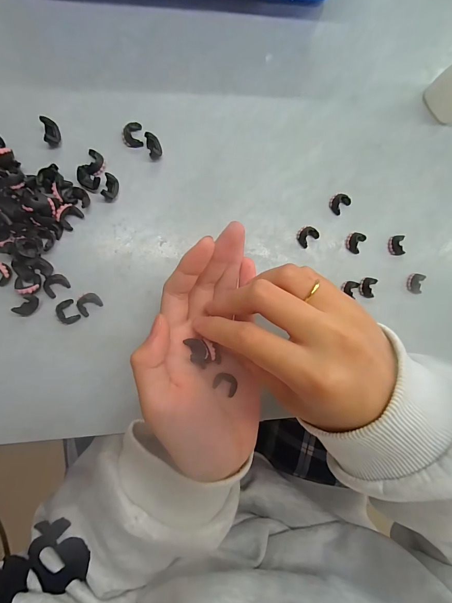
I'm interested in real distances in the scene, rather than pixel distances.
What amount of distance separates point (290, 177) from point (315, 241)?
5.3 cm

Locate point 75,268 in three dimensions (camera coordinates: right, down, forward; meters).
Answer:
(-0.104, -0.023, 0.208)

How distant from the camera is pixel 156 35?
0.744 feet

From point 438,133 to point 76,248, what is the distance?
31.0cm

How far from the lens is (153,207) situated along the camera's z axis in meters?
0.22

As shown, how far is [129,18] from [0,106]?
0.369 feet

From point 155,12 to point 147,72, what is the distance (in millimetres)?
49

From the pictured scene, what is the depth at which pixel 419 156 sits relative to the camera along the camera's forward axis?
0.862 feet

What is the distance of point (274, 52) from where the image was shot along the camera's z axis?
0.24m

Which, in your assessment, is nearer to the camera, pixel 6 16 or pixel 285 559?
pixel 6 16

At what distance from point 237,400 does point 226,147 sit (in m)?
0.18

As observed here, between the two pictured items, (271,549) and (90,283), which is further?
(271,549)

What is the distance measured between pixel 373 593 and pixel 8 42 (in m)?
0.49

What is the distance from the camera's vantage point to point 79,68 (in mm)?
213

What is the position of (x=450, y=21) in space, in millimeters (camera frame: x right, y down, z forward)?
(191, -238, 271)

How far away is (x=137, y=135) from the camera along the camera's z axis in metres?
0.22

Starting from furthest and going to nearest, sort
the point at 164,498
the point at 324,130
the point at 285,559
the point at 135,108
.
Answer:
1. the point at 285,559
2. the point at 324,130
3. the point at 135,108
4. the point at 164,498

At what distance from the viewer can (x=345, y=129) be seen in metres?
0.25

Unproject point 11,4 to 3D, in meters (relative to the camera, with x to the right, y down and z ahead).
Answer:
(-0.145, -0.200, 0.207)

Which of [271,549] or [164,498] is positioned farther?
[271,549]

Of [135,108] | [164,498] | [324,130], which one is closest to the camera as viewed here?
[164,498]

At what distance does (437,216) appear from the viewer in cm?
26.3

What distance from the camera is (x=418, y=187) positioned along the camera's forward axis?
0.852 feet
